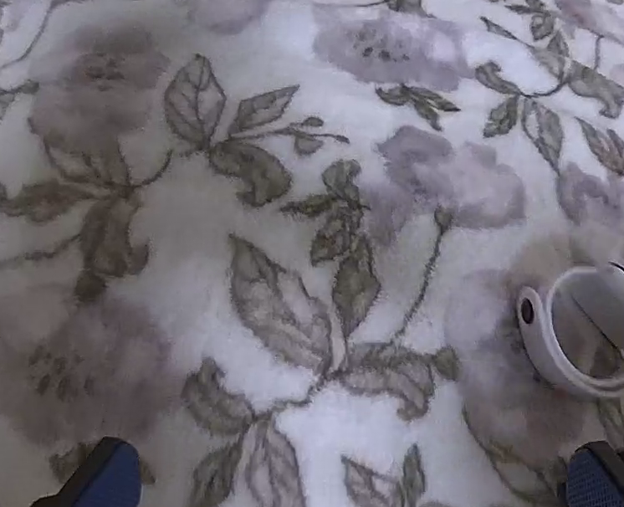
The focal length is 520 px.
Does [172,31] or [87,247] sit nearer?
[87,247]

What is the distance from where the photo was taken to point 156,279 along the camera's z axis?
172 millimetres

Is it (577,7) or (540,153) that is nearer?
(540,153)

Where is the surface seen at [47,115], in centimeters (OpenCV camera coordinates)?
(-11.2, -5.9, 19.1)

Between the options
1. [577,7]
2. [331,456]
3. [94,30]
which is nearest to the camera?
[331,456]

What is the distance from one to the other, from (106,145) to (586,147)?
0.216 metres

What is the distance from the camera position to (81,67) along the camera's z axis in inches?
7.92

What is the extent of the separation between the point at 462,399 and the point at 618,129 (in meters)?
0.168

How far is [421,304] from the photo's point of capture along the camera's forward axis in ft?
0.597

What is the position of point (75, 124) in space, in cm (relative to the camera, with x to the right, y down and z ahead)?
(-9.7, -5.4, 19.1)

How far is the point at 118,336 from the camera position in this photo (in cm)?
16.3

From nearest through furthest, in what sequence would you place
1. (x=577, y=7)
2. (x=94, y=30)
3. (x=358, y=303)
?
(x=358, y=303) → (x=94, y=30) → (x=577, y=7)

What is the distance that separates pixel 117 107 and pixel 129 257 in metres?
0.067

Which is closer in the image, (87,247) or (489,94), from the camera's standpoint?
(87,247)

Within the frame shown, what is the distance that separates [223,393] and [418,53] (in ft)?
0.558

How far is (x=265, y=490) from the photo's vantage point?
5.97 inches

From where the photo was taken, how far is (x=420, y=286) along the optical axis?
18.5 centimetres

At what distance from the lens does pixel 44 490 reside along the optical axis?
14.1 centimetres

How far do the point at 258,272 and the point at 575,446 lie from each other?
137mm

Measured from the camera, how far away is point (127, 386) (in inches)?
6.22

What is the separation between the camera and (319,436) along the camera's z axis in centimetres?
16.0

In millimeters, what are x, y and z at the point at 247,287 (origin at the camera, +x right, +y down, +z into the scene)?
(-22, 12, 176)

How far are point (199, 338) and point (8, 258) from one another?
0.080 meters
